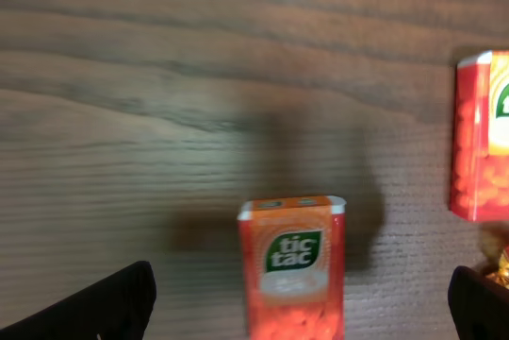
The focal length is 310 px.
Work out how the tool tip must move in its own frame to touch the orange mint box at (289, 227). (Unit: mm) Digits only. Count right and up and forward as positive.
[-3, 7, 20]
